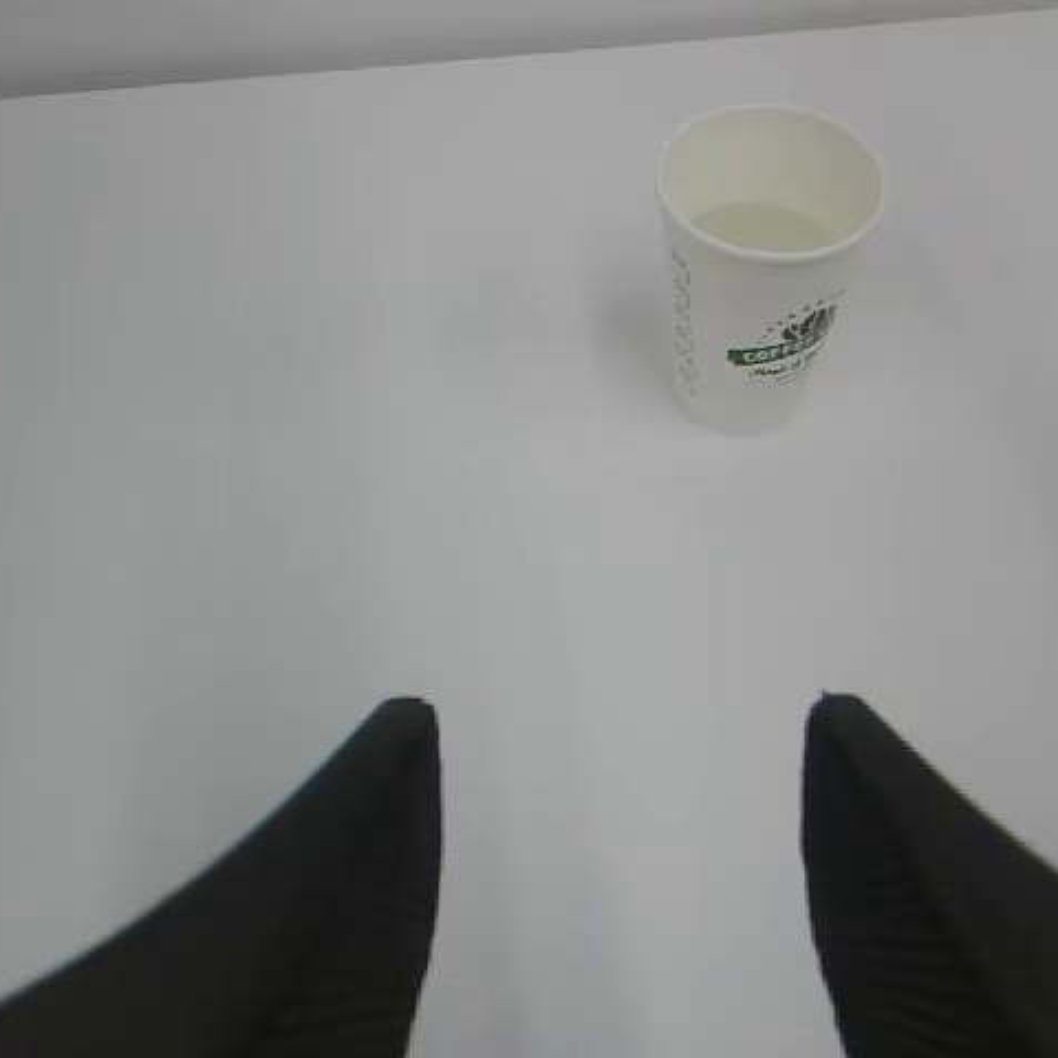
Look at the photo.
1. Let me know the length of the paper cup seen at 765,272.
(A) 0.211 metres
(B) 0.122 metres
(B)
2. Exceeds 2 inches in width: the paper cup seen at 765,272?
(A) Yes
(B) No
(A)
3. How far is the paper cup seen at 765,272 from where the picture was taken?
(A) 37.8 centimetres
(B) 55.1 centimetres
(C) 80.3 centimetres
(A)
